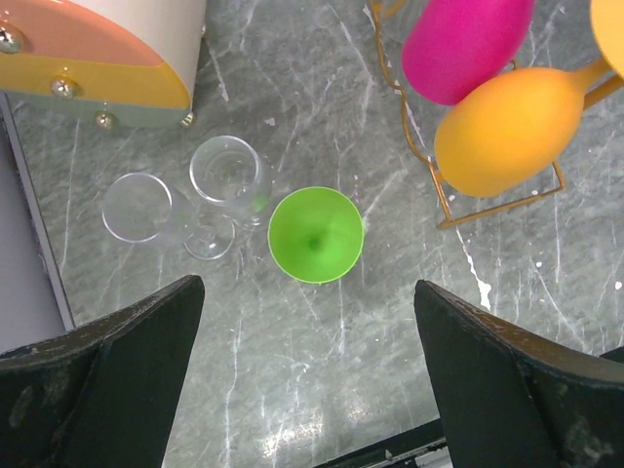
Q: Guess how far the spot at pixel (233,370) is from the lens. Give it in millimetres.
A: Roughly 478 millimetres from the viewpoint.
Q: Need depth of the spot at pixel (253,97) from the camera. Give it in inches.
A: It's roughly 20.1 inches from the lens.
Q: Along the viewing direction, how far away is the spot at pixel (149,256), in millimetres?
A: Roughly 490 millimetres from the viewpoint.
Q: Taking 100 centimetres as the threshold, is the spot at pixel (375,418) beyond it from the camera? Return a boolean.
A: False
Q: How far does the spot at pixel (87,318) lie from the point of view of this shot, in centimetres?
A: Maybe 48.1 centimetres.
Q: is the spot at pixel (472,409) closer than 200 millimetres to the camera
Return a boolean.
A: True
